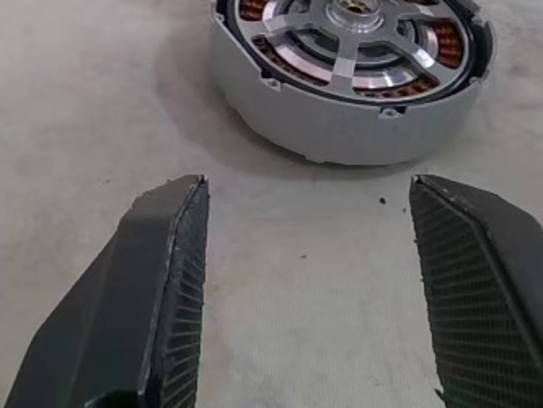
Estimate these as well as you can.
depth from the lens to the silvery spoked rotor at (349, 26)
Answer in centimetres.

19 centimetres

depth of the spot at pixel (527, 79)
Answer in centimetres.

23 centimetres

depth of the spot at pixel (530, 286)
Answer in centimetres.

7 centimetres

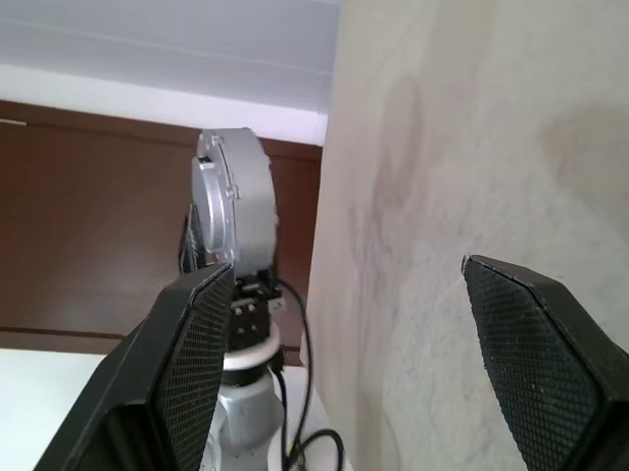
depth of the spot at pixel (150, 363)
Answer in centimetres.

6 centimetres

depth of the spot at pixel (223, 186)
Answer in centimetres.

22 centimetres

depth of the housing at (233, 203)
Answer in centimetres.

21 centimetres

